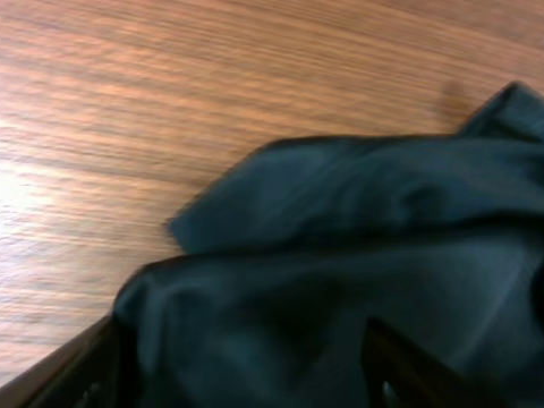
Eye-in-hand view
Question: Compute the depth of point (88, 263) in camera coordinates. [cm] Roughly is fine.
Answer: 10

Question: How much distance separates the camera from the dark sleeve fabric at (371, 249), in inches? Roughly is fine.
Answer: 5

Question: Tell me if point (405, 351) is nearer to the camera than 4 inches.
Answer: Yes.

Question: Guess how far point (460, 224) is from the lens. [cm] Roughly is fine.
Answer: 13

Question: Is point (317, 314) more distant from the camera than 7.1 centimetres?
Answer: Yes.

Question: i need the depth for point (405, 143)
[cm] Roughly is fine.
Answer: 12

